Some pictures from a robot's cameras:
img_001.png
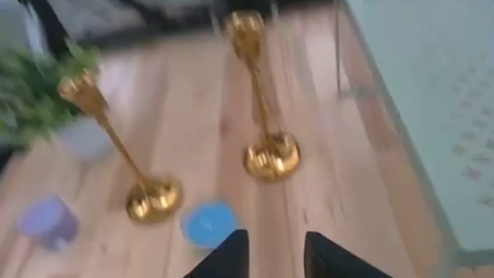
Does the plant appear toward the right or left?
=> left
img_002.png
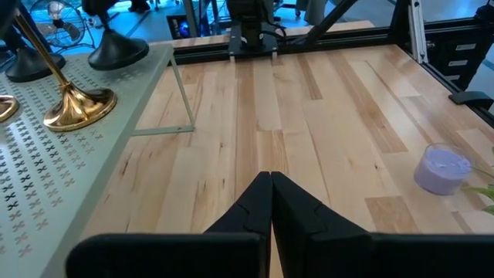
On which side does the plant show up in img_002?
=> right
